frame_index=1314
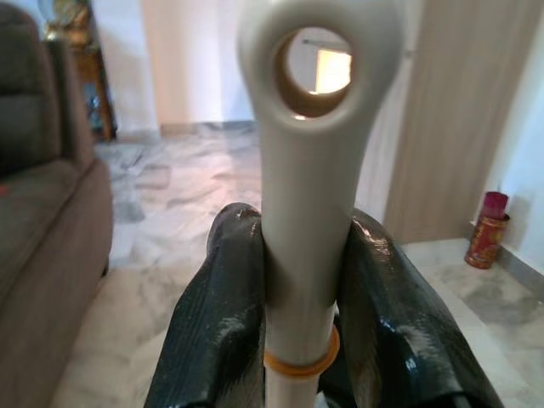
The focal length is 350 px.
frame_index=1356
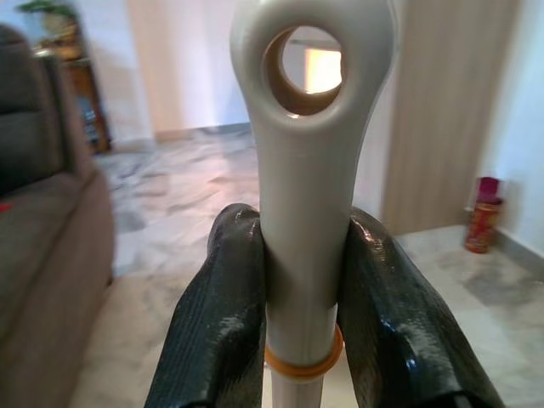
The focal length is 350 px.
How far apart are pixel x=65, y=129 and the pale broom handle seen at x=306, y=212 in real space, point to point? The distance of pixel x=65, y=129 from the pale broom handle seen at x=306, y=212 is about 1.137 metres.
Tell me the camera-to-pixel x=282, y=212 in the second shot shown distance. The range from the camera to pixel x=282, y=212 in the second shot shown is 0.072 metres.
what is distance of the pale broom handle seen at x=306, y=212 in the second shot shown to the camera The pale broom handle seen at x=306, y=212 in the second shot shown sits 0.069 metres from the camera.
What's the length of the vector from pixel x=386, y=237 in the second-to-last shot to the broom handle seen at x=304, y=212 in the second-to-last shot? Measured point to point, pixel x=386, y=237 in the second-to-last shot and the broom handle seen at x=304, y=212 in the second-to-last shot are 0.024 metres apart.
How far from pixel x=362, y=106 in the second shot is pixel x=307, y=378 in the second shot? Going straight from pixel x=307, y=378 in the second shot to pixel x=362, y=106 in the second shot covers 0.083 metres.
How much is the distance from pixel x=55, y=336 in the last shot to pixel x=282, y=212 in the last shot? Straight-line distance, pixel x=55, y=336 in the last shot to pixel x=282, y=212 in the last shot: 0.986 metres.
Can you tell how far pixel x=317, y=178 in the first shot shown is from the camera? The camera is separated from pixel x=317, y=178 in the first shot shown by 0.066 metres.
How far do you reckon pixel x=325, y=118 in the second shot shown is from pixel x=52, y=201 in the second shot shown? The segment joining pixel x=325, y=118 in the second shot shown and pixel x=52, y=201 in the second shot shown has a length of 1.003 metres.
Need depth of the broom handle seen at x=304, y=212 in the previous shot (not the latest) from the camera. In camera coordinates, the broom handle seen at x=304, y=212 in the previous shot (not the latest) has a depth of 0.070 metres.
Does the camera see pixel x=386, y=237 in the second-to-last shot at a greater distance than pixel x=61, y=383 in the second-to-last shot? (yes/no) No.
